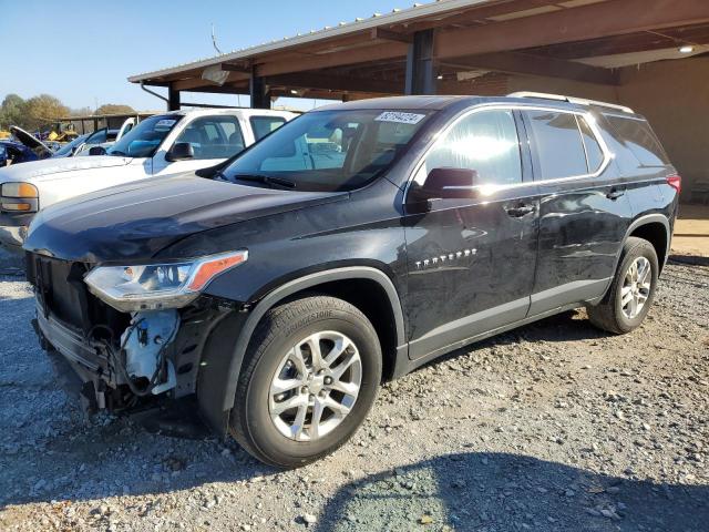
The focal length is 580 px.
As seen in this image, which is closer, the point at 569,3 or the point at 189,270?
the point at 189,270

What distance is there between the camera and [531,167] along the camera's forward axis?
383 centimetres

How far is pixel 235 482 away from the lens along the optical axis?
2.81m

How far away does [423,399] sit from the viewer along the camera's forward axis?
3646 millimetres

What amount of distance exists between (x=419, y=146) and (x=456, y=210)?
42 cm

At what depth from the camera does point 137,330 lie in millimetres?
2520

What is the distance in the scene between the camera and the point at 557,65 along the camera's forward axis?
1291cm

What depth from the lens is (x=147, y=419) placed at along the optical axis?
2.67m

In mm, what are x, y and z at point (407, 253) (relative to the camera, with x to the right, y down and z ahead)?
(280, -68, 3084)

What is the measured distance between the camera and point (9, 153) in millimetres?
15125

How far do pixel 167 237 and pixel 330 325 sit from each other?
861mm

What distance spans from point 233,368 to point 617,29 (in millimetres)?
7913

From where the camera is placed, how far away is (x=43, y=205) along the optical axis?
611 centimetres

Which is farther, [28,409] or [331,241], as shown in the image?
[28,409]

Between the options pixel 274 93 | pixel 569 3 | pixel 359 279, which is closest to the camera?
pixel 359 279

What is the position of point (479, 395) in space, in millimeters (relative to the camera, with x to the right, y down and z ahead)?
(804, 832, 3736)

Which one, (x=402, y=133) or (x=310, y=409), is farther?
(x=402, y=133)

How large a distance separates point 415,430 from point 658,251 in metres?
3.27

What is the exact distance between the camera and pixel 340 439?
3.03 meters

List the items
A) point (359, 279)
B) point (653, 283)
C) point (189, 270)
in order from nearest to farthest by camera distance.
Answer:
point (189, 270) → point (359, 279) → point (653, 283)

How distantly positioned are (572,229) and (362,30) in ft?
23.8

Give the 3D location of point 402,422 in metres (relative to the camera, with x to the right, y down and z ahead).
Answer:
(0.28, 0.91, 3.36)

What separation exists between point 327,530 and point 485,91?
17998 millimetres
